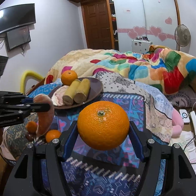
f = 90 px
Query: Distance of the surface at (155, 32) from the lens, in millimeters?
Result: About 1267 millimeters.
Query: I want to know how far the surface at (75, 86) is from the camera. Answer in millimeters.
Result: About 287 millimeters.
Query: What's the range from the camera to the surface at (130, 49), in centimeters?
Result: About 172.7 centimeters.
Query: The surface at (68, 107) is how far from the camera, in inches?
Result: About 8.8 inches.
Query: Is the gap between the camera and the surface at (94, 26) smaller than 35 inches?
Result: No.
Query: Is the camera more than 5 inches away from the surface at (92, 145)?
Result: No.
